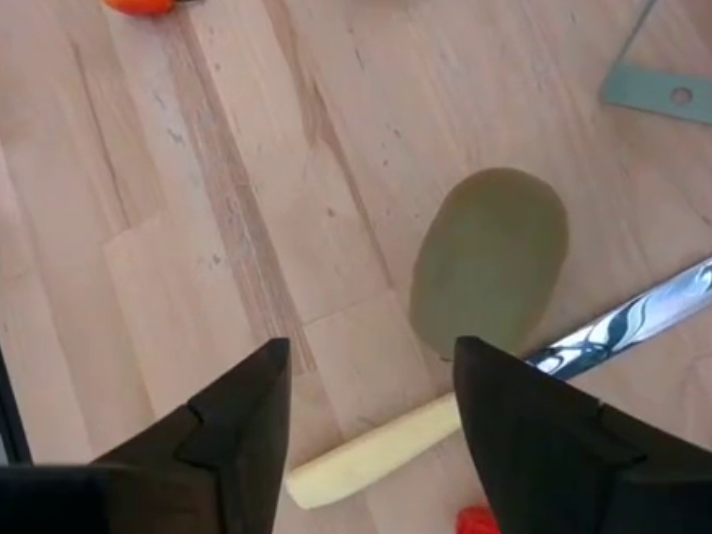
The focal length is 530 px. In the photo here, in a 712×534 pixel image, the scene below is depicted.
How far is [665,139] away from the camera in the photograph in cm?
20.4

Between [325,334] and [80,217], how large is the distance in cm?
15.3

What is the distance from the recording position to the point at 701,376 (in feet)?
0.66

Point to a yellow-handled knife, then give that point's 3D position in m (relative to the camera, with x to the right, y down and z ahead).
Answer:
(562, 358), at (0.080, 0.036, 0.211)

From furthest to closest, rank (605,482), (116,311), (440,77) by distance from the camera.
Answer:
1. (116,311)
2. (440,77)
3. (605,482)

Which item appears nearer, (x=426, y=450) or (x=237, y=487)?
(x=237, y=487)

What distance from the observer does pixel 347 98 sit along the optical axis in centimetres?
23.7

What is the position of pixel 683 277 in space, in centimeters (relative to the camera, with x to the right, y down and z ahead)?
(12.0, 0.4, 20.1)

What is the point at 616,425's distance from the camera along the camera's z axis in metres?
0.07

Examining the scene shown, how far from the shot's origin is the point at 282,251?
245 mm

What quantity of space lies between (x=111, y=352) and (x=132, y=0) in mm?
178

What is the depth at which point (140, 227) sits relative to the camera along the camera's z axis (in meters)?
0.27

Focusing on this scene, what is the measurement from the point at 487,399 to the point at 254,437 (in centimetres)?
4.0

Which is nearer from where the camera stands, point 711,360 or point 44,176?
point 711,360

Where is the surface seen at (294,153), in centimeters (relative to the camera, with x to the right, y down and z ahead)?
(-2.9, -5.3, 24.4)

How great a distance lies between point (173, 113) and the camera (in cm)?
26.1

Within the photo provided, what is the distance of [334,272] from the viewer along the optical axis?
239 mm

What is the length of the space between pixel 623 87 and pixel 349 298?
5.39 inches
